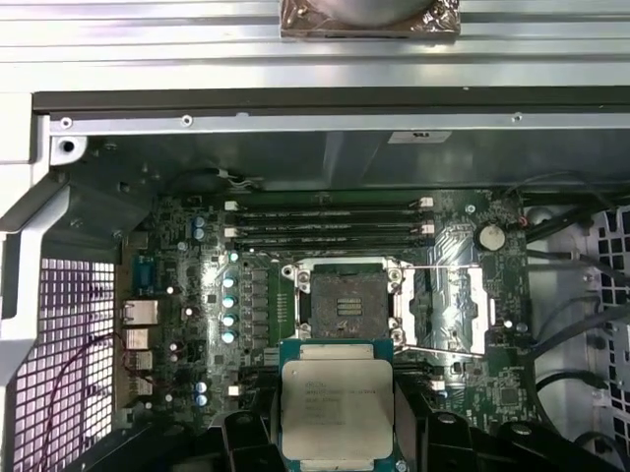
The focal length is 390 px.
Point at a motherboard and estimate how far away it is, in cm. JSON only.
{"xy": [237, 274], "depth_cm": 30.4}
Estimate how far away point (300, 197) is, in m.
0.31
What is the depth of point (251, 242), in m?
0.30
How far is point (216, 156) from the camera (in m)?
0.23
